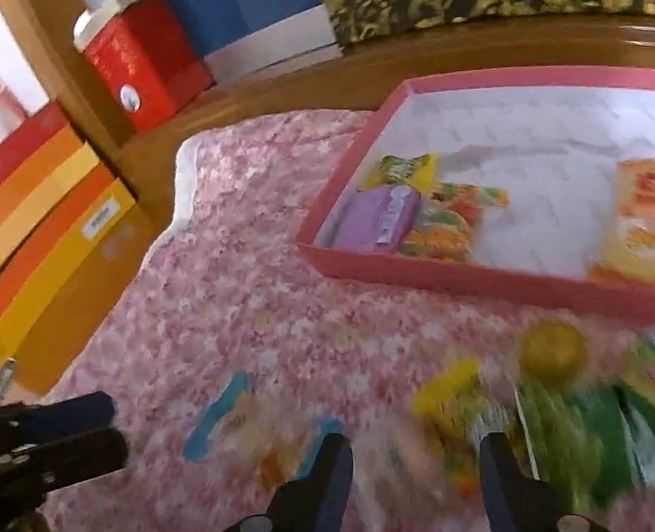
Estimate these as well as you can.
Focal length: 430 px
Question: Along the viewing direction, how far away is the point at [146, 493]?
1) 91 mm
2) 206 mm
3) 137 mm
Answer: 2

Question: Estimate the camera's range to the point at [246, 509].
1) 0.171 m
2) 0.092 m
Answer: 1

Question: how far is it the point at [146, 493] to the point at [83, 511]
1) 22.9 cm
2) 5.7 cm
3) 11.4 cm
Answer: 2

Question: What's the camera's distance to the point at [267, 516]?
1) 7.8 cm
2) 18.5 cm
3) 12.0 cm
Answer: 1

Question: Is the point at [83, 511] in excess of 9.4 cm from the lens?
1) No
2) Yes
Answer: 2

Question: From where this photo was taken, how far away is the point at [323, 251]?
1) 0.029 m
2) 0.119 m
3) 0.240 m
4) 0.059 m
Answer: 3

